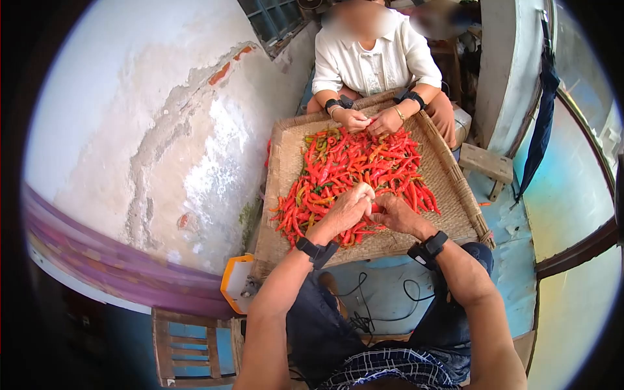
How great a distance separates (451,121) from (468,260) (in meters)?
0.570

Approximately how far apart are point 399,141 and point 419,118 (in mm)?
110

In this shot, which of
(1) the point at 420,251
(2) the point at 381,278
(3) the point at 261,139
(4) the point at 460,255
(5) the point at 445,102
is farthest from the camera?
(3) the point at 261,139

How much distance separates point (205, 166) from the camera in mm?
660

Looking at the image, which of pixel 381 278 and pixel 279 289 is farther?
pixel 381 278

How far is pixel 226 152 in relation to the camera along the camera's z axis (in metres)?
0.775

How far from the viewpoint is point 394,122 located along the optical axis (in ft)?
1.843

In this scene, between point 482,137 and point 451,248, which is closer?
point 451,248

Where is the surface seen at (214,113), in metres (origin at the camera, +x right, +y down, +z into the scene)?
(-0.477, -0.360, 0.684)

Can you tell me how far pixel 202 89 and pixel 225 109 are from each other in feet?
0.520

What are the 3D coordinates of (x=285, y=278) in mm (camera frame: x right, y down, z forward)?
(-73, 135, 319)

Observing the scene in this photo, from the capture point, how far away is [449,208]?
19.22 inches

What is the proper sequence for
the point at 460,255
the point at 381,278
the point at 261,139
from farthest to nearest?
the point at 261,139 > the point at 381,278 > the point at 460,255

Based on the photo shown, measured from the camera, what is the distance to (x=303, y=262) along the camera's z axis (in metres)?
0.337

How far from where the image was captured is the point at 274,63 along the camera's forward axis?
43.84 inches

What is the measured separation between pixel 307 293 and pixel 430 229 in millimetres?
289

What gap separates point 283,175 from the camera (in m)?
0.710

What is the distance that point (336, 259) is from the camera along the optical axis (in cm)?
52.1

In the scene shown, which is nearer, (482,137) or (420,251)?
(420,251)

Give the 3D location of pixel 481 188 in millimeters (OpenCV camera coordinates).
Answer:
(783, -59, 801)

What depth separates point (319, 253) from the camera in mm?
354

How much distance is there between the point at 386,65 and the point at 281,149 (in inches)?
20.38

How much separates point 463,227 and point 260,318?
51.0cm
